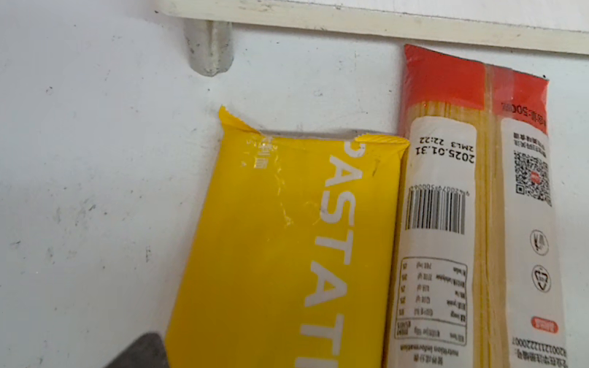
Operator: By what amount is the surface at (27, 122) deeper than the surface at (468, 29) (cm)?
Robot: 3.4 cm
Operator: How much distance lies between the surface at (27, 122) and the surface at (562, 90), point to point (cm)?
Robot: 29.0 cm
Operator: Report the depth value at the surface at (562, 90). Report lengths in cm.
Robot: 28.3 cm
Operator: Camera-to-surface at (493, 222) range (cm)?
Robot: 21.4 cm
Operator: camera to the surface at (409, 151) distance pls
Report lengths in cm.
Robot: 23.8 cm
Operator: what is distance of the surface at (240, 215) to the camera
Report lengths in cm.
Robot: 21.7 cm
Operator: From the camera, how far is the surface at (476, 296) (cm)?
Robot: 20.1 cm
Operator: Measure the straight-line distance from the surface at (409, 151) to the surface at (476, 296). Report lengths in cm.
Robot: 7.1 cm
